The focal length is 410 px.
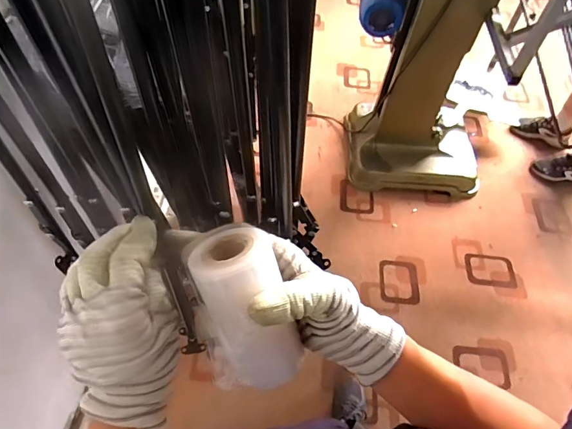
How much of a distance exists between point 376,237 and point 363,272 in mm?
170

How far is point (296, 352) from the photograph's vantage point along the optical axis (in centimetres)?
28.9

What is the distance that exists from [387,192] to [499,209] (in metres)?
0.455

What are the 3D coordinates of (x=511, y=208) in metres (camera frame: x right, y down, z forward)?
(0.917, -0.019, 1.698)

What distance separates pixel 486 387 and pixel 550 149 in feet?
6.289

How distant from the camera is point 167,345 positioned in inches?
10.65

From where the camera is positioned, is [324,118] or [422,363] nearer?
[422,363]

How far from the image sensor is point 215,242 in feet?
0.869

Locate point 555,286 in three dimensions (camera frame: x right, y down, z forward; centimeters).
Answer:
(98.7, 26.9, 150.9)

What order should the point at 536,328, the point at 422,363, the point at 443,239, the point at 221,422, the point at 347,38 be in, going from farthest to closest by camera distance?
the point at 347,38, the point at 443,239, the point at 536,328, the point at 221,422, the point at 422,363

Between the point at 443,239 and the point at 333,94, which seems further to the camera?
the point at 333,94

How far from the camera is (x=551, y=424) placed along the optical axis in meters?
0.291

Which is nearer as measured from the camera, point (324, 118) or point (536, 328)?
point (536, 328)

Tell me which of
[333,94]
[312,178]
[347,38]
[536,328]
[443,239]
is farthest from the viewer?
[347,38]

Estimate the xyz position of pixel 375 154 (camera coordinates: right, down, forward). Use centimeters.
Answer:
(36.8, -24.0, 172.1)

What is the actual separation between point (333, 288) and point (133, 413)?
152 mm

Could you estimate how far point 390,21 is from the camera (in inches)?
54.07

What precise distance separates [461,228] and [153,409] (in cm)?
158.2

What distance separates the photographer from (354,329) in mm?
271

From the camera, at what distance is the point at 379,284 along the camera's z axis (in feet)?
4.793

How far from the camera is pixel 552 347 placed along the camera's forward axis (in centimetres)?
134.6

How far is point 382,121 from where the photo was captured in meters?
1.654

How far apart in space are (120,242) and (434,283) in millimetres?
1393
